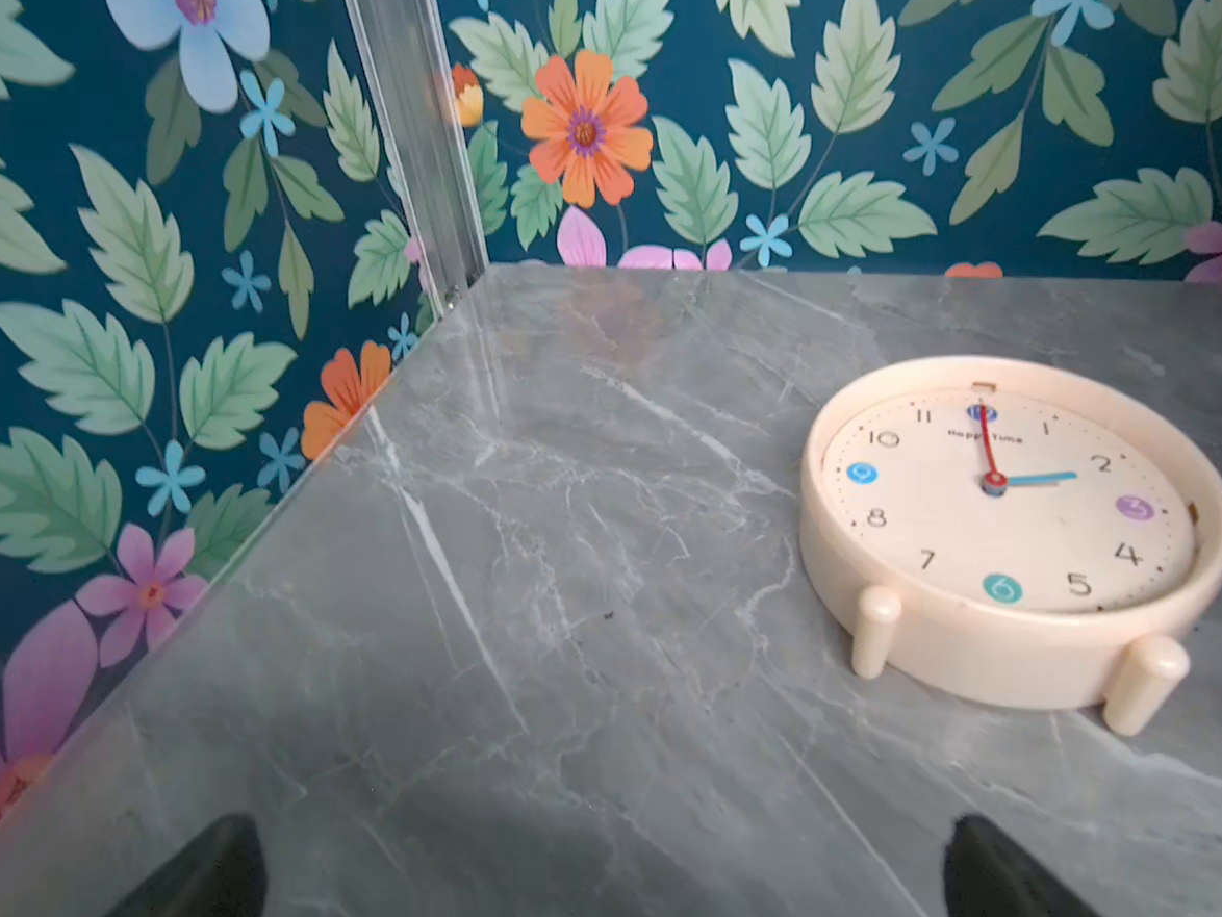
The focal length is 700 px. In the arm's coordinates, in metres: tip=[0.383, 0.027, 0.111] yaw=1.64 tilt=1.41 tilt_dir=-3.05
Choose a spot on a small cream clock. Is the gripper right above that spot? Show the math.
Small cream clock: pixel (1017, 518)
Where the gripper would land: below the picture
Error right in the picture ≈ 0.122 m
Error up in the picture ≈ 0.121 m
Picture right, in the arm's axes = (cos(yaw), sin(yaw)) = (cos(1.64), sin(1.64)) = (-0.069, 0.998)
Picture up, in the arm's axes = (-sin(yaw), cos(yaw)) = (-0.998, -0.069)
Move = error right × picture right + error up × picture up = 0.122 × (-0.069, 0.998) + 0.121 × (-0.998, -0.069) = (-0.129, 0.113) m
Goal = tip + move = (0.383, 0.027) + (-0.129, 0.113) = (0.254, 0.140) m
Length of the move = √((-0.129)² + 0.113²) = 0.171 m
Lined up (within 0.02 m)? 0.171 ≥ 0.02, so no
